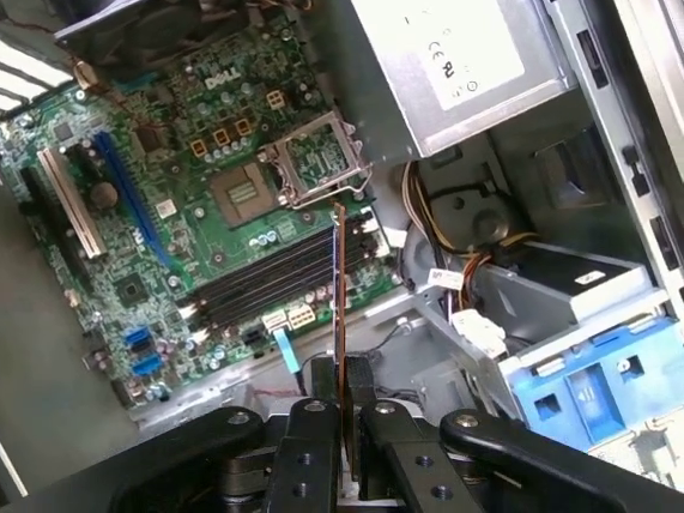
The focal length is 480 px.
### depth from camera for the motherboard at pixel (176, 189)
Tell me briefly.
It's about 36.0 centimetres away.

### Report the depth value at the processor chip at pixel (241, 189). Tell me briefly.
About 36.0 centimetres from the camera.

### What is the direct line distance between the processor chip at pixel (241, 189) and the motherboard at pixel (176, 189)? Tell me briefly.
About 4.9 centimetres apart.

